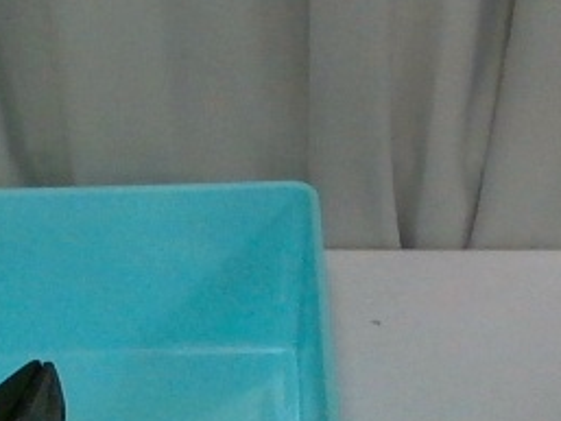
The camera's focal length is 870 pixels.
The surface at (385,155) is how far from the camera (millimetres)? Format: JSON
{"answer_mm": 510}
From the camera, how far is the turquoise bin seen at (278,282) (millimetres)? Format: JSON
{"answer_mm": 465}
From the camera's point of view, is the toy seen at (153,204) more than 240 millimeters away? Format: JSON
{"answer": null}
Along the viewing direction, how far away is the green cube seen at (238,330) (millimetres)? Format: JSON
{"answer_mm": null}
